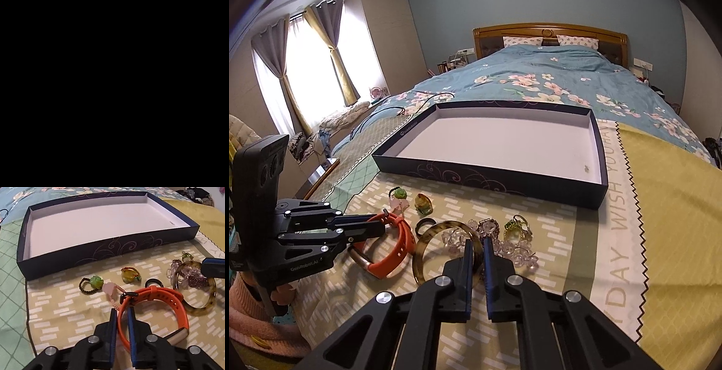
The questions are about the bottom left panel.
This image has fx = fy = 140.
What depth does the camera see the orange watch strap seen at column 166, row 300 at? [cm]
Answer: 13.3 cm.
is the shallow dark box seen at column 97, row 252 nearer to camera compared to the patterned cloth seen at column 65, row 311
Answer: No.
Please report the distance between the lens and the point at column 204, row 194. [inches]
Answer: 47.0 in.
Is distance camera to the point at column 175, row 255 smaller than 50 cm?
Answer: Yes.
